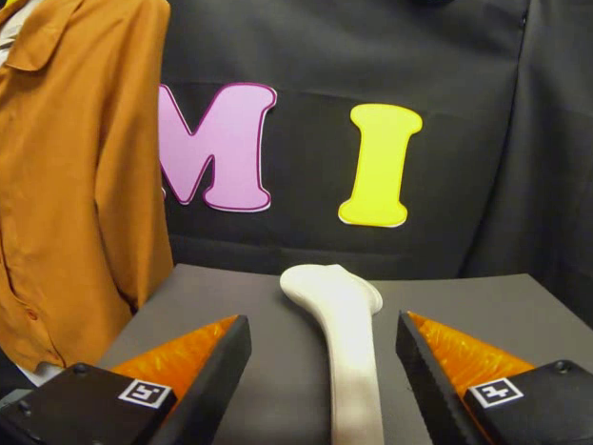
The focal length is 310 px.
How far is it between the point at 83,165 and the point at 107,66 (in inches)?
3.99

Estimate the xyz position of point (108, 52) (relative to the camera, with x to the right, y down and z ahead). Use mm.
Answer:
(-174, -164, 200)

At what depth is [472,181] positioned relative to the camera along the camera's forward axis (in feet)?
2.306

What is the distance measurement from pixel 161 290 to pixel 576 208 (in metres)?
0.808

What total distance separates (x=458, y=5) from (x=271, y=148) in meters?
0.622

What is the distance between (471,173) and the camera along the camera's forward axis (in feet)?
2.278

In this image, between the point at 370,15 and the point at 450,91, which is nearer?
the point at 370,15

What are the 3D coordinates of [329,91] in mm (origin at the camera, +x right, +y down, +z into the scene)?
(67, -317, 607)

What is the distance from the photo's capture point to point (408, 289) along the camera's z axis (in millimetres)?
363

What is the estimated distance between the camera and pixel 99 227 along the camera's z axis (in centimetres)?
24.3

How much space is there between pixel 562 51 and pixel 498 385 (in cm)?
87.8

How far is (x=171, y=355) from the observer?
10.8cm

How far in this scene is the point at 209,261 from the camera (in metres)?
0.784

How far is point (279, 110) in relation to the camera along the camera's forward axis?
2.047 feet

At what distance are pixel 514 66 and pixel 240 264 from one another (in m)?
0.945

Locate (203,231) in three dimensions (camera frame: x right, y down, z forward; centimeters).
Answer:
(-23.0, 2.8, 74.6)

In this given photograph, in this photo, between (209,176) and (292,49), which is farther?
(209,176)

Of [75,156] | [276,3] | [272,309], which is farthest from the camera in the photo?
[276,3]

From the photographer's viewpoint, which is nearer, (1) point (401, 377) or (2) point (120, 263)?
(1) point (401, 377)

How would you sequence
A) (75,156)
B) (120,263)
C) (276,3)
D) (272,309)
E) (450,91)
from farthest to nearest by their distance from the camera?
(450,91)
(276,3)
(272,309)
(120,263)
(75,156)

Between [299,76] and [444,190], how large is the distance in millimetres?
467

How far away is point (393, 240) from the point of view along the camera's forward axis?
769 millimetres

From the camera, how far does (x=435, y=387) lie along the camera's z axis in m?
0.086
